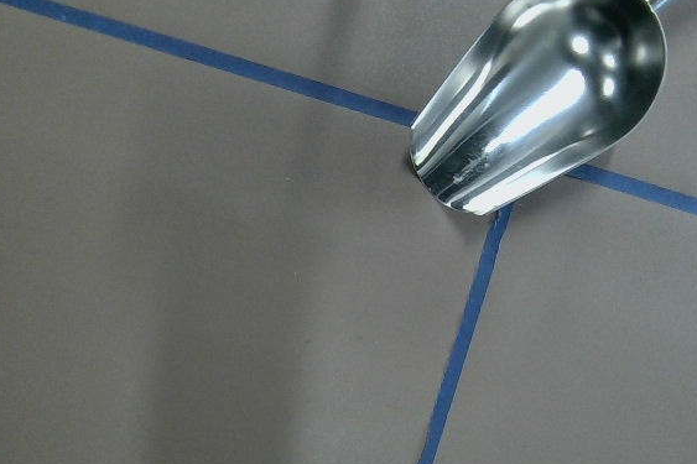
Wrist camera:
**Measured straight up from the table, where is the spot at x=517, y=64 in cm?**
2.6 centimetres

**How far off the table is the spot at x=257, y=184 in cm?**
0.0 centimetres

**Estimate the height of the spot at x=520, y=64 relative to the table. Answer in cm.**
2.6 centimetres

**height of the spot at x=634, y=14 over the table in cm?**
3.6 centimetres

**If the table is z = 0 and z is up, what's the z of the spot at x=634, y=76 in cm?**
3.7 centimetres

